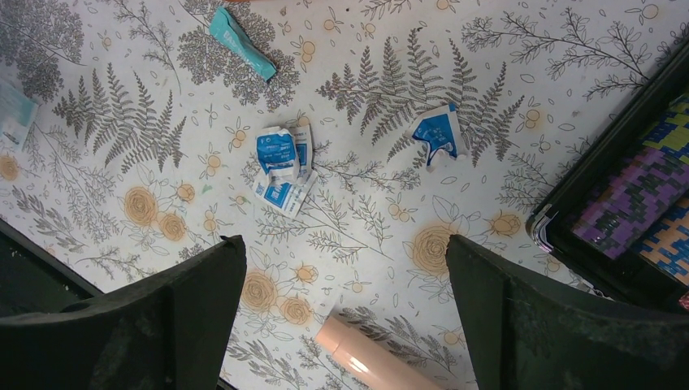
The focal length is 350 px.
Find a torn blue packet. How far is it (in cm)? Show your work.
Pixel: (434, 129)
Edge pixels: (426, 112), (443, 155)
Apparent size = sqrt((443 - 426)^2 + (155 - 112)^2) = 46 px
Actual size: about 3.7 cm
Depth = focal length * actual size / apparent size = 350 * 3.7 / 46 = 28.2 cm
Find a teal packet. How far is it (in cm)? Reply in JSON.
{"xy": [226, 30], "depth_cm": 29.6}
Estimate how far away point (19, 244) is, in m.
0.399
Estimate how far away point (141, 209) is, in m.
0.351
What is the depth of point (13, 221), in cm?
39.5
